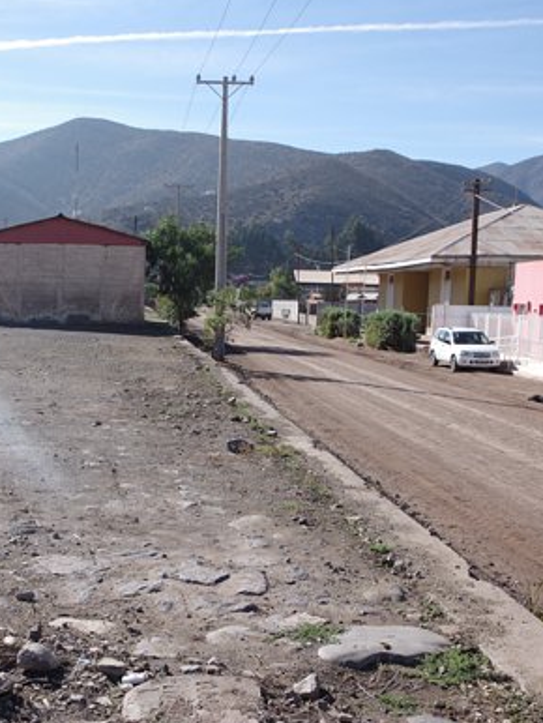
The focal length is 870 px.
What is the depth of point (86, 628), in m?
4.308
